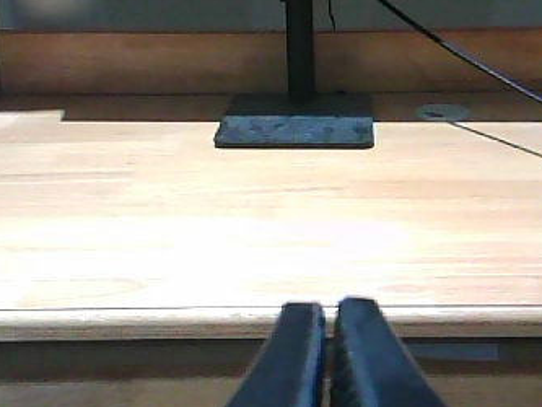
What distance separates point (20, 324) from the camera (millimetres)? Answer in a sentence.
Seen from the camera, point (20, 324) lies at a depth of 579 millimetres.
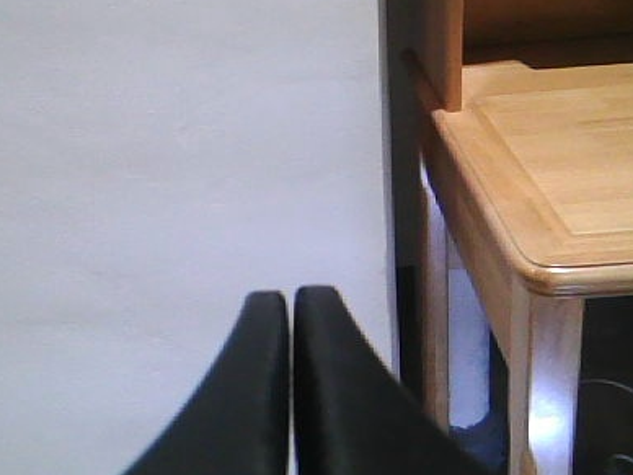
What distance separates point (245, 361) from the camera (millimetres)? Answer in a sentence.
Seen from the camera, point (245, 361) lies at a depth of 97 millimetres.
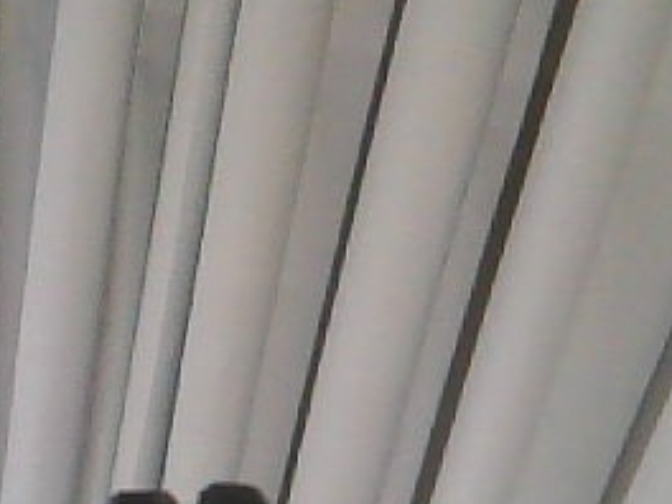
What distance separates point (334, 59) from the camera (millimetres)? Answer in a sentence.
Seen from the camera, point (334, 59) lies at a depth of 889 millimetres.
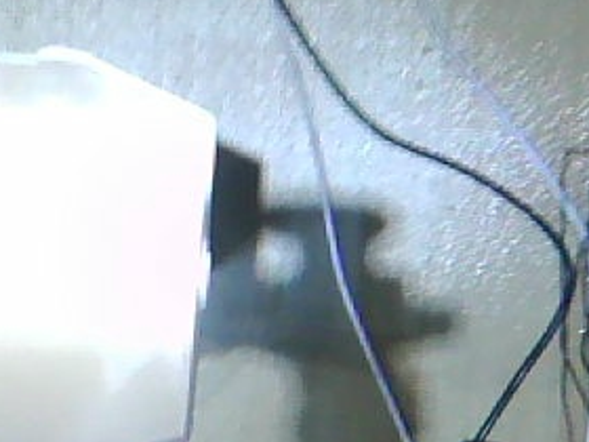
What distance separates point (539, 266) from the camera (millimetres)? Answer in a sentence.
Seen from the camera, point (539, 266) lies at a depth of 929 millimetres.
